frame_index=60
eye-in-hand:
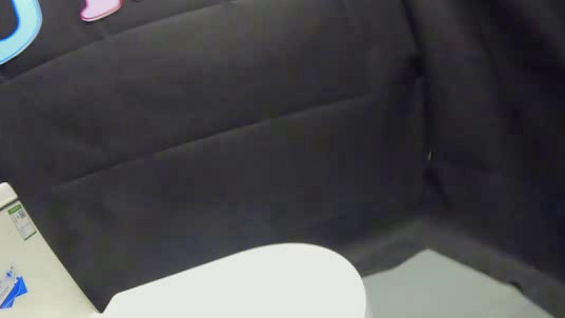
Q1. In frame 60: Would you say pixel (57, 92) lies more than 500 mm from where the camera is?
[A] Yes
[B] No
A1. A

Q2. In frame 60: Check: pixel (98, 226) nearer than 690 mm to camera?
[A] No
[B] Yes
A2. A

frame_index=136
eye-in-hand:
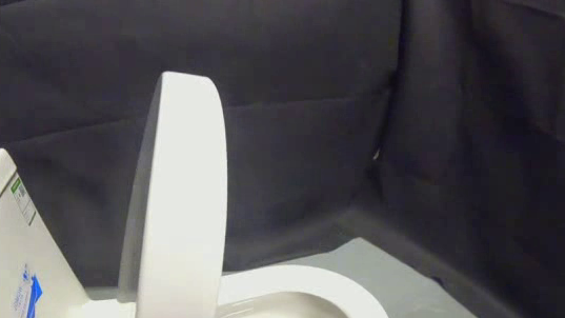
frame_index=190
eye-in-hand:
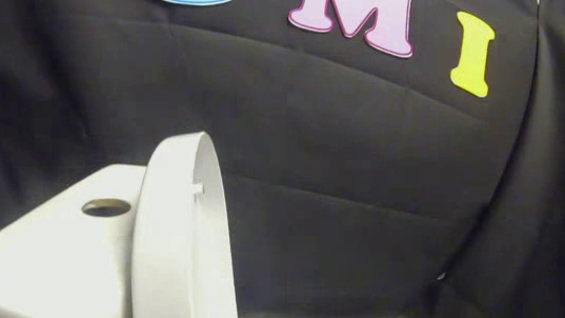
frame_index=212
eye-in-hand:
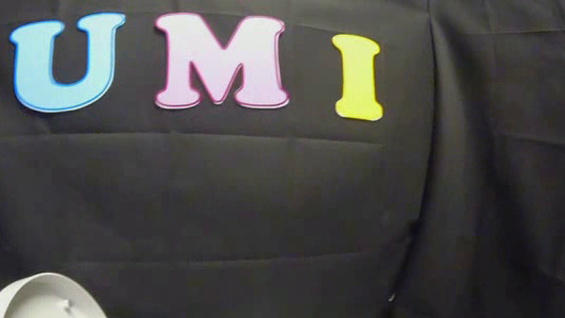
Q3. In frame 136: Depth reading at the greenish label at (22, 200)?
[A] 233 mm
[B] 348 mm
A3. B

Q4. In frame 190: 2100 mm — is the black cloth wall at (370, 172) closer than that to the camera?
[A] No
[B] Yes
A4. B

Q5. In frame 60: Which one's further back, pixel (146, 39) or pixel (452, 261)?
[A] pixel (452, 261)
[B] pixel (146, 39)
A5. A

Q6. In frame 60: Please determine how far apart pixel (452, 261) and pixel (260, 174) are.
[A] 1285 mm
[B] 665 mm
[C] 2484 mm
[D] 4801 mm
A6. B

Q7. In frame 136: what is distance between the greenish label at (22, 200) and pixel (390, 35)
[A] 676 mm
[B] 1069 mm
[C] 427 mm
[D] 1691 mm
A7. B

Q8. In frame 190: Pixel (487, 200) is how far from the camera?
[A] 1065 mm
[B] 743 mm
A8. A

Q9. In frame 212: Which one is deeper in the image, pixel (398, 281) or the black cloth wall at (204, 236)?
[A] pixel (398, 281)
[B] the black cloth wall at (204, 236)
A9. A

